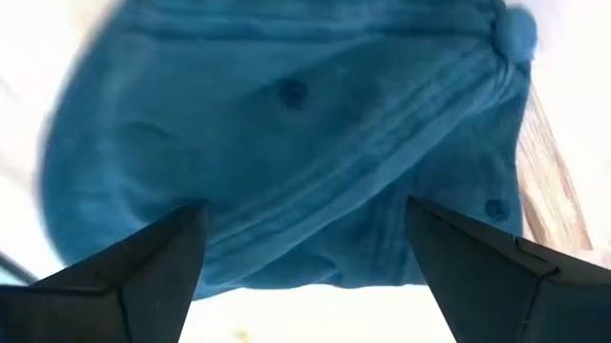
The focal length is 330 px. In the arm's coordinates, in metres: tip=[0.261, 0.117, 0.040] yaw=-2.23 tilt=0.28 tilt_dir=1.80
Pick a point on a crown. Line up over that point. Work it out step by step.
Crown: at (307, 273)
Spot straight below the gripper: (319, 200)
Error right in the picture ≈ -0.002 m
Error up in the picture ≈ -0.033 m
Picture right, in the arm's axes = (cos(yaw), sin(yaw)) = (cos(-2.23), sin(-2.23)) = (-0.612, -0.790)
Picture up, in the arm's axes = (-sin(yaw), cos(yaw)) = (0.790, -0.612)
Move = error right × picture right + error up × picture up = -0.002 × (-0.612, -0.790) + (-0.033) × (0.790, -0.612) = (-0.025, 0.022) m
Goal = tip + move = (0.261, 0.117) + (-0.025, 0.022) = (0.236, 0.139) m
Distance to move = √((-0.025)² + 0.022²) = 0.033 m
Lined up before moving (within 0.02 m)? 0.033 ≥ 0.02, so no
